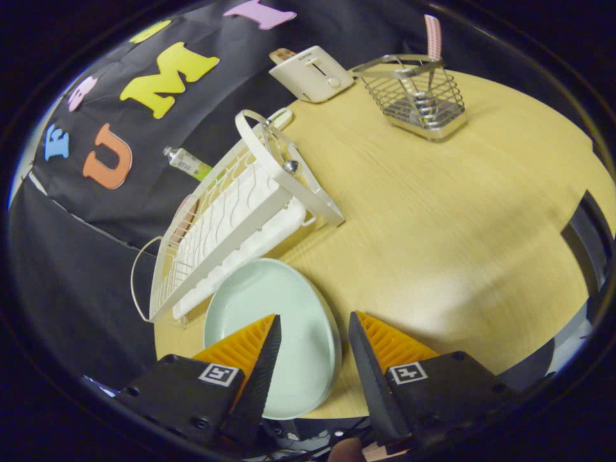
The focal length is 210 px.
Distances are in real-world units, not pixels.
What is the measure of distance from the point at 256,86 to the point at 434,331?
0.809m

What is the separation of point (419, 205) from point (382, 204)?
3.6cm

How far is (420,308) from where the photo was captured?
0.387 ft

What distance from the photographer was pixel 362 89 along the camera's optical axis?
0.339 m

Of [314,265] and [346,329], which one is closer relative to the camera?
[346,329]

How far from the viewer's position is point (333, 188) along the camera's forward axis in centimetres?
23.2

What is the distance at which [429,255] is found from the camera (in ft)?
0.435

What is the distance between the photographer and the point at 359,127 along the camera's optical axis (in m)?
0.269

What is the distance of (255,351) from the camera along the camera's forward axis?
0.087m

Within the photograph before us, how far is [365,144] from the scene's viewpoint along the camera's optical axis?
0.789 ft

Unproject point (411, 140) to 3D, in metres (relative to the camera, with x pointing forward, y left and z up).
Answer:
(0.196, -0.118, 0.122)

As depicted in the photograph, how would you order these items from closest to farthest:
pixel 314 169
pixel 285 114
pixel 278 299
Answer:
pixel 278 299 → pixel 314 169 → pixel 285 114

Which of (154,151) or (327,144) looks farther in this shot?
(154,151)

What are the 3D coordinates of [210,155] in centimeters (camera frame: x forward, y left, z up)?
(68.0, 37.5, 33.2)

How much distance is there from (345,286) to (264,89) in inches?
28.93

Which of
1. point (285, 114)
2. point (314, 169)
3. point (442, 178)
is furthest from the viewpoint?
point (285, 114)

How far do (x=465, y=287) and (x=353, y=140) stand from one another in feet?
0.815

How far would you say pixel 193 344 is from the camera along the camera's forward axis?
0.900 feet

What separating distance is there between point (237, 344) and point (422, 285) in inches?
5.05

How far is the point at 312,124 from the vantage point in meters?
0.373

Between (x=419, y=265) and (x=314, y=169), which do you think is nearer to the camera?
(x=419, y=265)

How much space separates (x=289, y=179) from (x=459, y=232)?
13.3 centimetres

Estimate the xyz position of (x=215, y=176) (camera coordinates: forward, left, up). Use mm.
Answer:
(356, 177, 121)
